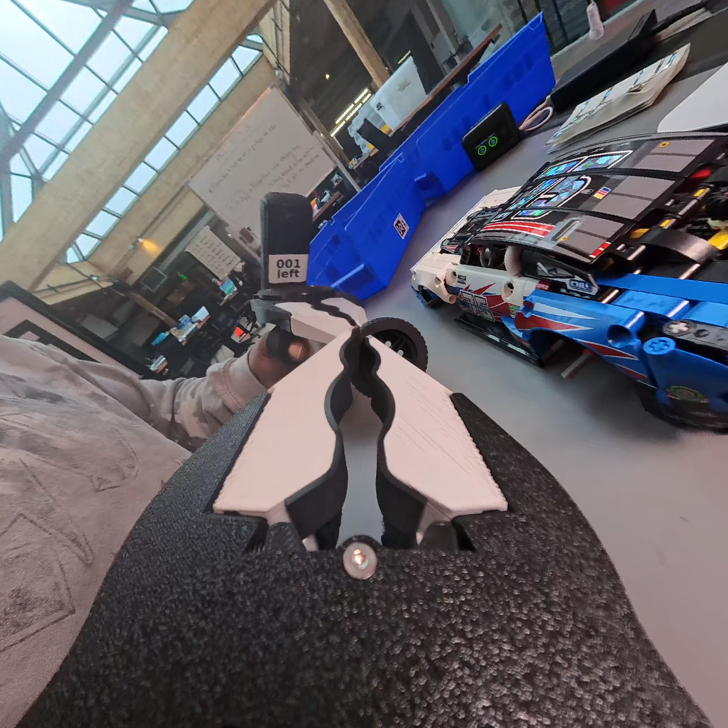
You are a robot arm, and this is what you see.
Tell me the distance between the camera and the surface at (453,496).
66 millimeters
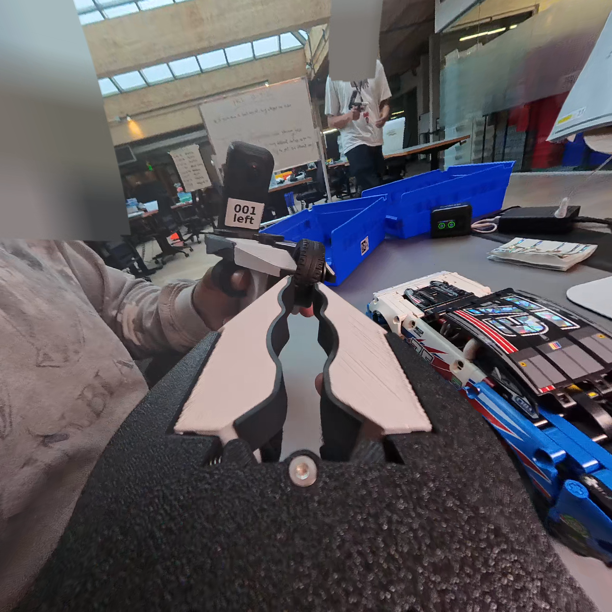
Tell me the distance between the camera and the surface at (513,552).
42 millimeters
